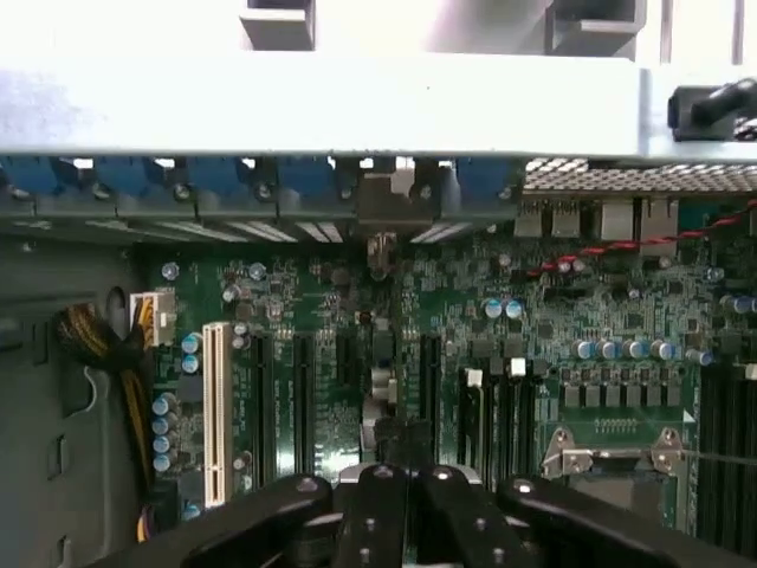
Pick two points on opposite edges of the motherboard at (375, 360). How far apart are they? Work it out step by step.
True size ≈ 27.4 cm
Endpoints: (155, 354), (703, 371)
Size in the image = √((703 - 155)² + (371 - 354)²) = 548 px
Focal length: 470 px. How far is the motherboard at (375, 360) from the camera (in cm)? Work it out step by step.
Distance = focal length · true size / size in the image = 470 · 27.4 / 548 = 23.5 cm
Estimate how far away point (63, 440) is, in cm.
17.0
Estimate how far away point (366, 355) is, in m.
0.23
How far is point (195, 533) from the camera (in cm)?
8.2
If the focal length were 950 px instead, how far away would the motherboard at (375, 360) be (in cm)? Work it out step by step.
Distance = focal length · true size / size in the image = 950 · 27.4 / 548 = 47.5 cm
